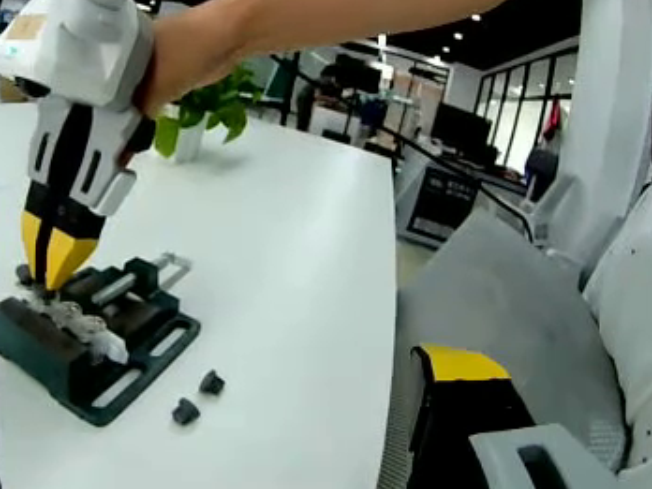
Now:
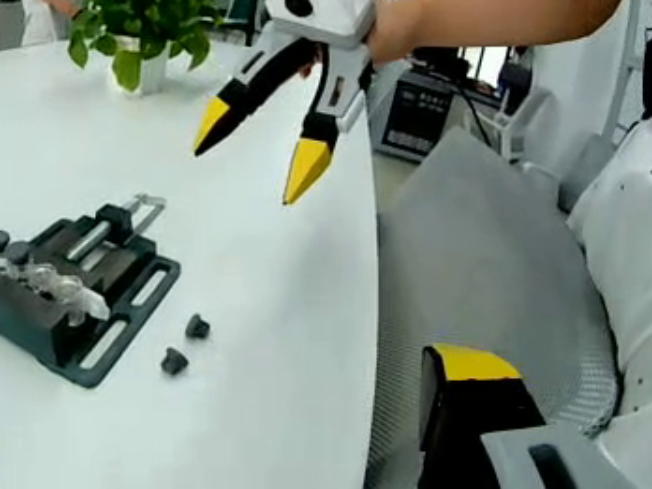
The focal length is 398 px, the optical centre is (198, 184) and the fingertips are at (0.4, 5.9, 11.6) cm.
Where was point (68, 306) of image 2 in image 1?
[87, 345]
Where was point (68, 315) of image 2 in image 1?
[86, 354]
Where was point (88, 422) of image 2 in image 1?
[98, 458]
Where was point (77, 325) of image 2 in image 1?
[95, 364]
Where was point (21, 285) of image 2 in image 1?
[44, 319]
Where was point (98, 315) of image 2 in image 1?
[116, 358]
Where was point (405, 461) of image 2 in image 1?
out of view
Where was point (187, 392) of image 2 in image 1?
[195, 441]
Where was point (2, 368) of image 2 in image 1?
[15, 396]
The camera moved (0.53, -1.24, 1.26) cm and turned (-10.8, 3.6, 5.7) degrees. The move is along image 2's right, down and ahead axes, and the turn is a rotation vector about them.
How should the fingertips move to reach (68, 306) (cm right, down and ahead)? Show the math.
In image 1: (87, 345)
Lens distortion: too large to triangulate
Estimated depth ≈ 23.9 cm
Right of the camera ≈ -8.4 cm
Down from the camera ≈ 7.9 cm
From the fingertips = (right, down, depth) − fingertips = (-8.4, 7.9, 23.9) − (0.4, 5.9, 11.6) = (-8.8, 2.0, 12.3) cm
If I closed now, would that point be between the fingertips? no
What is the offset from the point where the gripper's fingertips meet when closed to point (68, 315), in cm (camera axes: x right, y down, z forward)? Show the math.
In image 1: (86, 354)
Lens distortion: too large to triangulate
Estimated depth ≈ 23.4 cm
Right of the camera ≈ -8.3 cm
Down from the camera ≈ 8.4 cm
From the fingertips = (right, down, depth) − fingertips = (-8.3, 8.4, 23.4) − (0.4, 5.9, 11.6) = (-8.7, 2.5, 11.8) cm
If I closed now, would that point be between the fingertips? no
